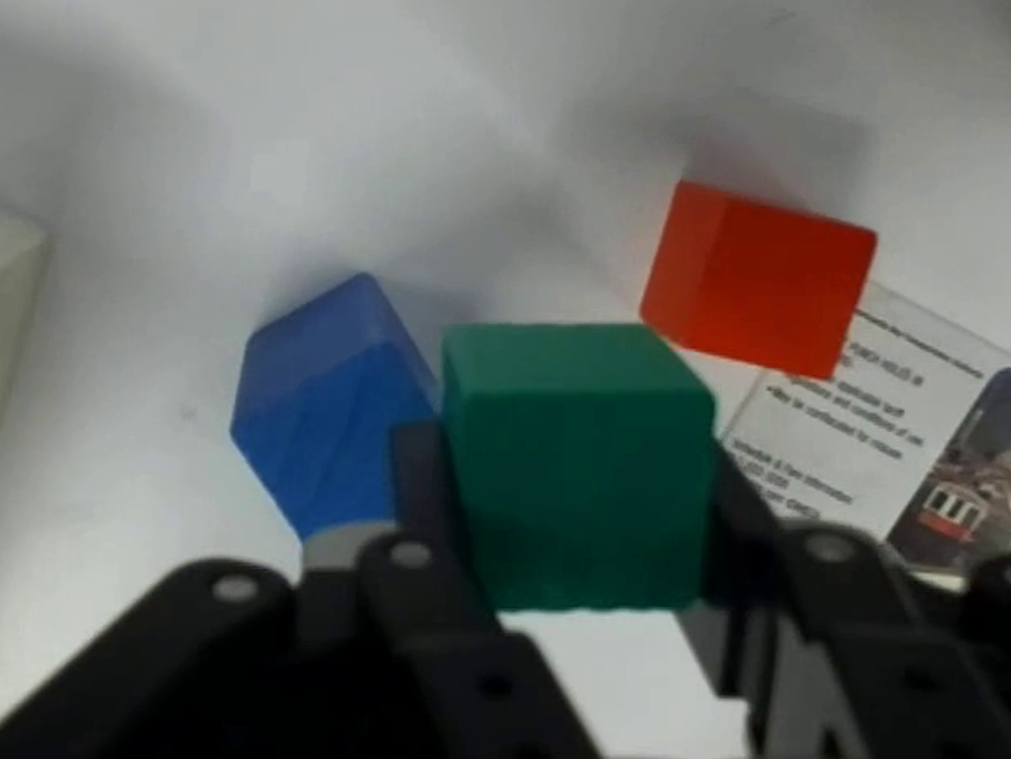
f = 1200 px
**Does a push to the left in the image carry the green square away from or toward the red block seen at (764, 283)?**
Away from.

**If the red block seen at (764, 283) were shoved to the right across the picture, would it head toward the edge or the middle?**
The edge.

**Someone meant to say 'the left one' of the green square and the blue block seen at (331, 409), as the camera sees them, but said 'the right one' by mistake. Which did they intend, the blue block seen at (331, 409) or the green square?**
The blue block.

**With y pointing up, when moving the mouse from the red block seen at (764, 283) to the green square, is the vertical offset negative or positive?**
Negative.

